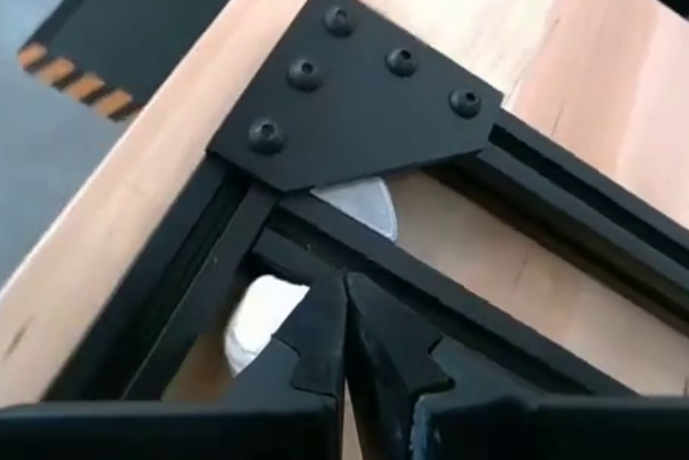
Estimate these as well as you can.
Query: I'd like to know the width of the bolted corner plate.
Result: 1.7 inches
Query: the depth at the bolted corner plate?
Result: 4.7 inches
